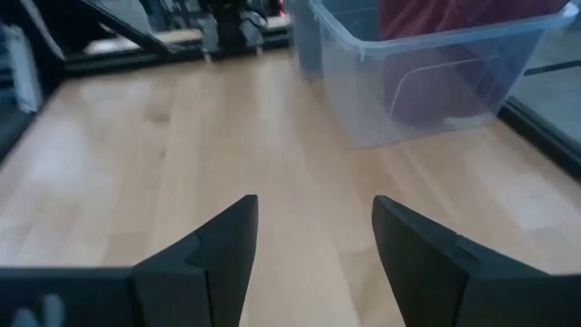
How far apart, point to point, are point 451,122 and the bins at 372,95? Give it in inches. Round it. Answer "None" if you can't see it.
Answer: Approximately 6 inches.
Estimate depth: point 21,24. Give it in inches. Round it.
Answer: Roughly 21 inches.
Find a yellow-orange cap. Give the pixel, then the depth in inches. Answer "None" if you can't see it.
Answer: None
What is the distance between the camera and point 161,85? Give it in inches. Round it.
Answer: I'd say 22 inches.
